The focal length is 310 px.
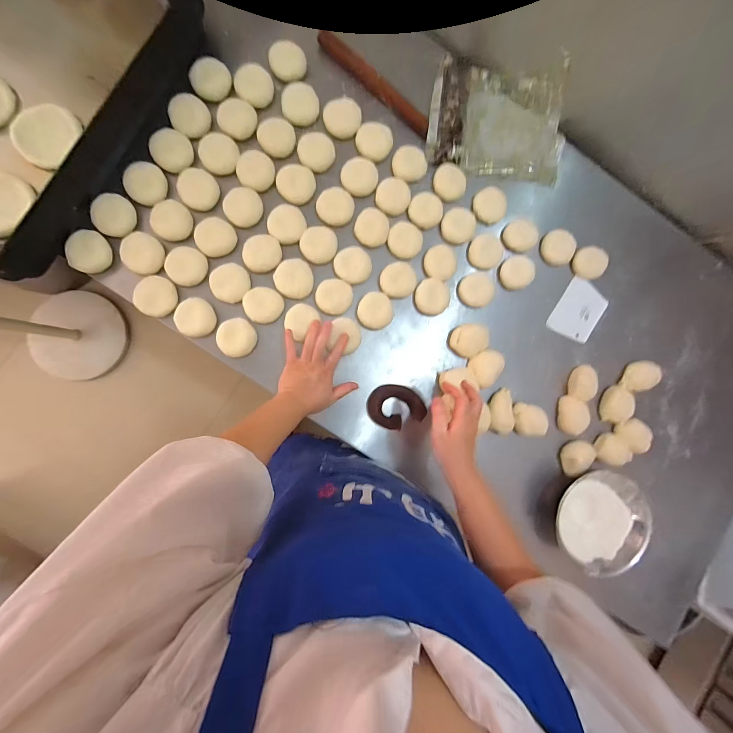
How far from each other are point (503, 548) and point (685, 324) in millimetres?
673

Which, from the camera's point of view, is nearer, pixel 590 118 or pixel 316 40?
pixel 316 40

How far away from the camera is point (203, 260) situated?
56.1 cm

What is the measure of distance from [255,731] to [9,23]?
39.21 inches

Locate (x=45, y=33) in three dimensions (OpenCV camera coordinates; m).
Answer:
(-0.541, -0.560, 0.524)

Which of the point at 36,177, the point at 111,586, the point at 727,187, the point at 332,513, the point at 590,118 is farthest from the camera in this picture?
the point at 590,118

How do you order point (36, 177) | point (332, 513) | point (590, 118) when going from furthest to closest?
point (590, 118) → point (36, 177) → point (332, 513)

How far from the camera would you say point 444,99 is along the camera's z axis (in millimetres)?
615

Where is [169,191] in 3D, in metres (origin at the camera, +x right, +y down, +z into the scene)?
(-0.361, -0.321, 0.571)

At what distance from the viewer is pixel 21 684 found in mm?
134

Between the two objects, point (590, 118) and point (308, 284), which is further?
point (590, 118)

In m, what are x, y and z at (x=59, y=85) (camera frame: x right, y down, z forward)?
(-0.513, -0.469, 0.520)

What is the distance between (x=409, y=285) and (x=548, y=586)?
19.26 inches

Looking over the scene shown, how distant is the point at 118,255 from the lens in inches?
21.73

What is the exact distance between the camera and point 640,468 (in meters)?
0.673

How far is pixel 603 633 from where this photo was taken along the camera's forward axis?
0.285m

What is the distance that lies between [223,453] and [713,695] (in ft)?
6.631

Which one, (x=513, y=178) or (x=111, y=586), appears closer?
(x=111, y=586)

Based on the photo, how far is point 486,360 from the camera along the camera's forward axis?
23.79 inches

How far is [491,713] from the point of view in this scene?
6.14 inches

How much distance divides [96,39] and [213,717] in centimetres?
90.1

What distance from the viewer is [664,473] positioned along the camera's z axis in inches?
26.29

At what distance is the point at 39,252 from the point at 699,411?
1.282 m
